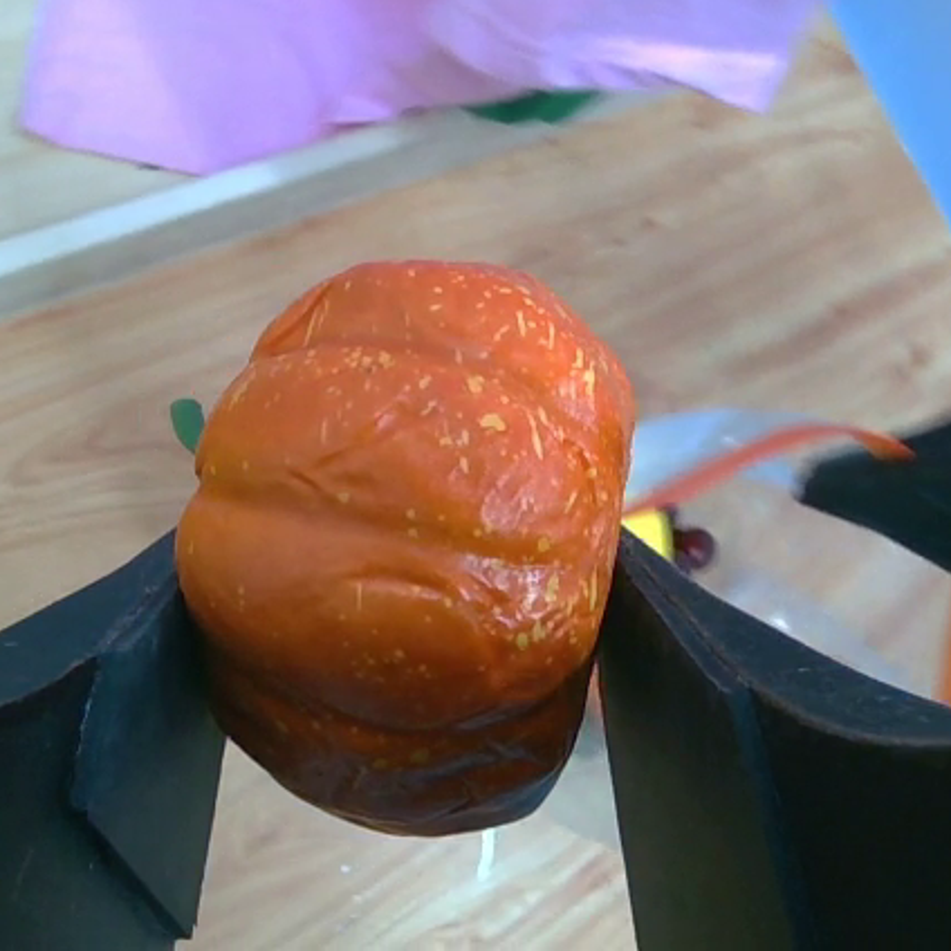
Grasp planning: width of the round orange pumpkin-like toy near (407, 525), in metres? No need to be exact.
The round orange pumpkin-like toy near (407, 525): about 0.05 m.

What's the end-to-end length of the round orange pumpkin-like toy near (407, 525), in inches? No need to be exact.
I'd put the round orange pumpkin-like toy near (407, 525) at 3 in.

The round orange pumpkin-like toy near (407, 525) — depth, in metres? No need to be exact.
I'd estimate 0.10 m.

